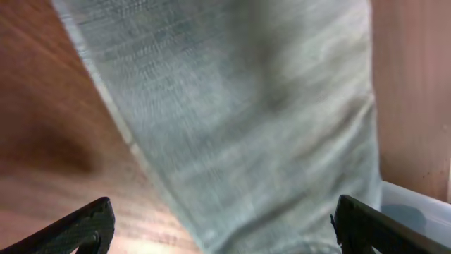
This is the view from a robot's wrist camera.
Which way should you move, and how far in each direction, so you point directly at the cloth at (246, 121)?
Right: 13 millimeters and up: 13 millimeters
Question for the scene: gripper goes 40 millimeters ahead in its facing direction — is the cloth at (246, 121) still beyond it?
Yes
